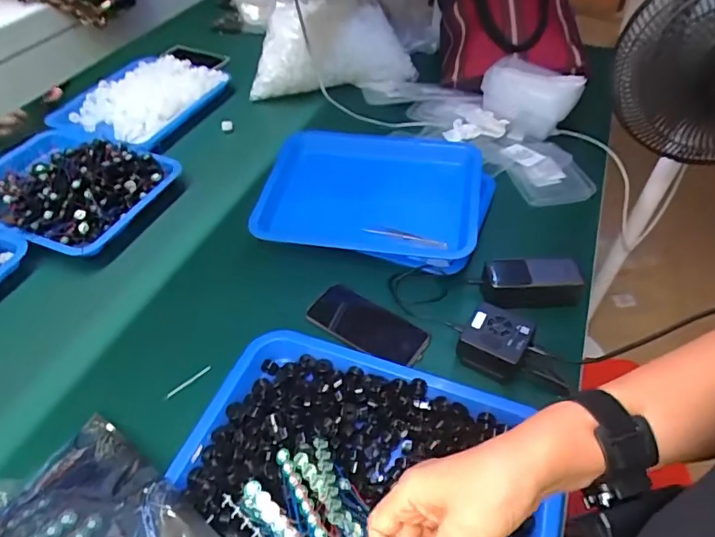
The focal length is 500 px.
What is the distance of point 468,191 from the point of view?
815 millimetres

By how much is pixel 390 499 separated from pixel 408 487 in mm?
19

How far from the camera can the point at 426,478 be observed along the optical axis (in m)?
0.33

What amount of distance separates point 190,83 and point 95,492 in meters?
0.78

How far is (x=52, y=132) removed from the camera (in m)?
0.91

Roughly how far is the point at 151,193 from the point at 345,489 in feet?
1.89

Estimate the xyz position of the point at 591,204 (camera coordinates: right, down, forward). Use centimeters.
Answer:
(39.6, -10.9, 84.4)

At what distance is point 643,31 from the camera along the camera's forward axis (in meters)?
0.70

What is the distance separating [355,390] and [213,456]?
172mm

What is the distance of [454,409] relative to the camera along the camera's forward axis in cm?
57.6

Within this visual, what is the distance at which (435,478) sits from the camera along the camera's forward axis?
0.32 m

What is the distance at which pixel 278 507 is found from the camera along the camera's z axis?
469 millimetres

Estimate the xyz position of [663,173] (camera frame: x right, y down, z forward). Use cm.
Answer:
(58.8, -18.2, 95.7)

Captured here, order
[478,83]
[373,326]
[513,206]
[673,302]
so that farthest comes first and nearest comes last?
[673,302] → [478,83] → [513,206] → [373,326]

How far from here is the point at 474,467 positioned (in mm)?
320

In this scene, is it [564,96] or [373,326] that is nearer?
[373,326]

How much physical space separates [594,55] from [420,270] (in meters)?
0.53

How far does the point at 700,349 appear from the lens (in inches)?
13.10

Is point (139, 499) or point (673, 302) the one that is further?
point (673, 302)

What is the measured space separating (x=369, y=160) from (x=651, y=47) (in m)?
0.43

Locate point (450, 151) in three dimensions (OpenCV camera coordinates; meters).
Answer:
(0.147, -0.186, 0.790)

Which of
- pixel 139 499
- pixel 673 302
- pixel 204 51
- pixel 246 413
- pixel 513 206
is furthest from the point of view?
pixel 673 302
